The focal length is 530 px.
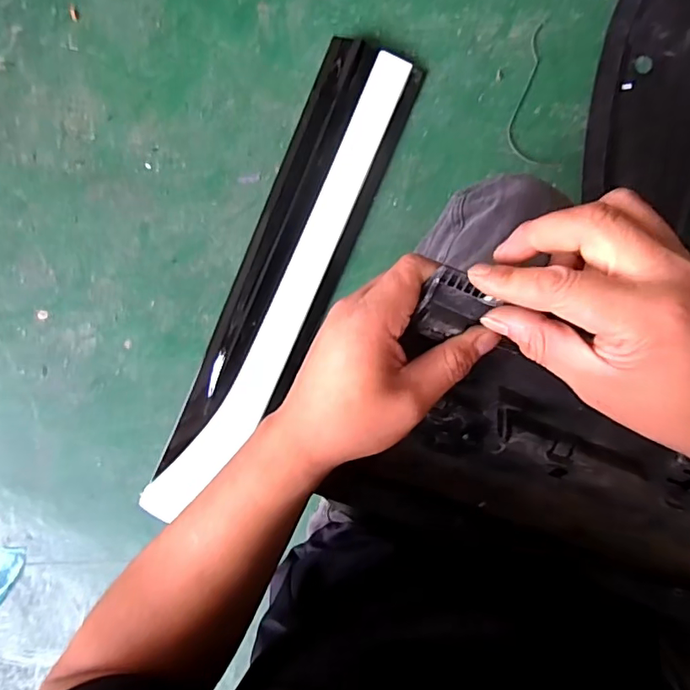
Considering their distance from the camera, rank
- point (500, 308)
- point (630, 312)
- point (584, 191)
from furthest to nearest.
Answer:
point (584, 191) → point (500, 308) → point (630, 312)

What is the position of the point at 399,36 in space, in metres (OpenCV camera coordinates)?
(0.113, -0.638, 1.087)

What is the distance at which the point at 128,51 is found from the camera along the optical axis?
1.131 meters

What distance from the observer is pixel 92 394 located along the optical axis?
1120 millimetres

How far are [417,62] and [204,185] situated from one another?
510mm

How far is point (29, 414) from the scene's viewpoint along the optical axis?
3.689 ft

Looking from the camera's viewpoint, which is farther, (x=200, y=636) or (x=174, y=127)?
(x=174, y=127)

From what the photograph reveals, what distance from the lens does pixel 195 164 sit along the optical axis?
3.680 ft

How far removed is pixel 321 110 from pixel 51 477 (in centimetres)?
94.5

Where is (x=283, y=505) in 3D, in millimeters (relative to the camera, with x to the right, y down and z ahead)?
(-37, 96, 313)

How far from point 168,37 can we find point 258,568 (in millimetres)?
1168

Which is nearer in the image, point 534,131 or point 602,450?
point 602,450

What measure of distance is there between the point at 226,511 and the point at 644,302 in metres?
0.254

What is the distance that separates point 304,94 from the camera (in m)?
1.078

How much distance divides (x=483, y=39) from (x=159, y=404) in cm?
100.6

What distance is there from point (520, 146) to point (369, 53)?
1.150 feet

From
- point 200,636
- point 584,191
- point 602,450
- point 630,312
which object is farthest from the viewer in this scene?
point 584,191

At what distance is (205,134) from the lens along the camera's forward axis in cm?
112.2

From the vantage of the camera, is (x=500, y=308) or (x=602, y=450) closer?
(x=500, y=308)

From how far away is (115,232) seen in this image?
1133 millimetres

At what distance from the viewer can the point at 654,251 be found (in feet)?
0.790

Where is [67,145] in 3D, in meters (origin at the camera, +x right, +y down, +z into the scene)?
(-0.605, -0.434, 1.143)

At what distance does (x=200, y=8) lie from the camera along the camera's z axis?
1.116 m
